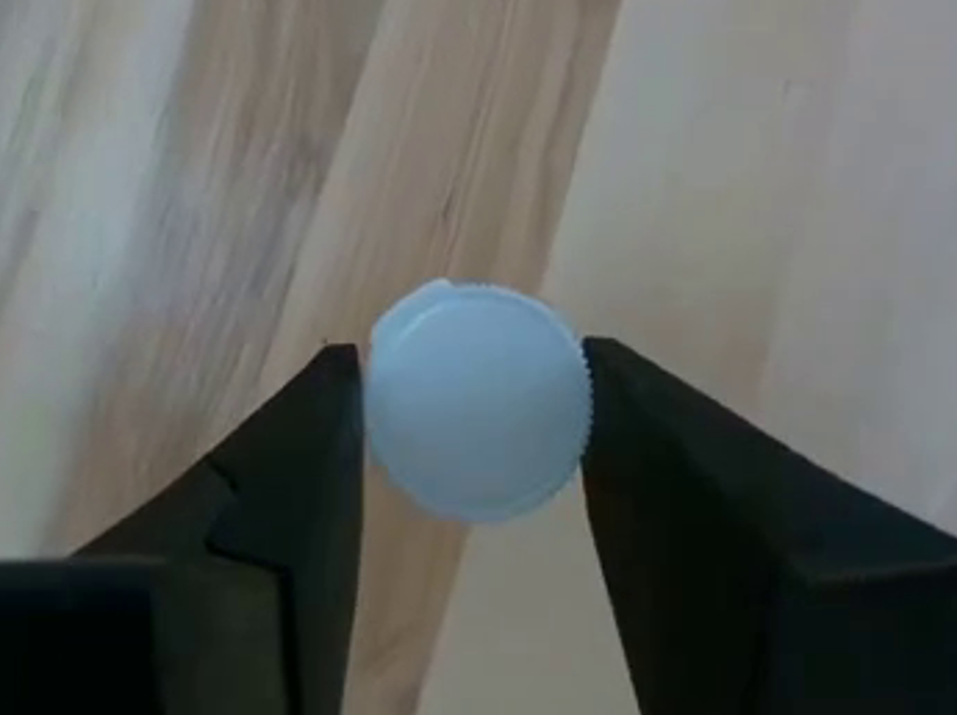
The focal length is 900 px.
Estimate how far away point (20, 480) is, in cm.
16.5
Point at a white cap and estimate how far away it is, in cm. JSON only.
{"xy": [478, 386], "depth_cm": 10.9}
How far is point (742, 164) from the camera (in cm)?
17.5
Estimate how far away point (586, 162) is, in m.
0.174
